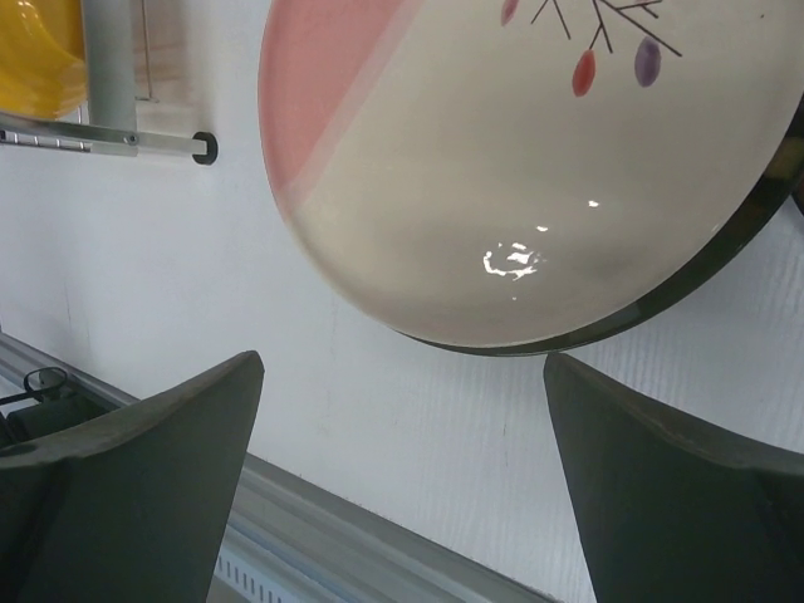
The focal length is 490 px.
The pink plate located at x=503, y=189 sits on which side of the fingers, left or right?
right
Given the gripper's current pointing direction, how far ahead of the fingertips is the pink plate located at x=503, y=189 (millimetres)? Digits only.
71
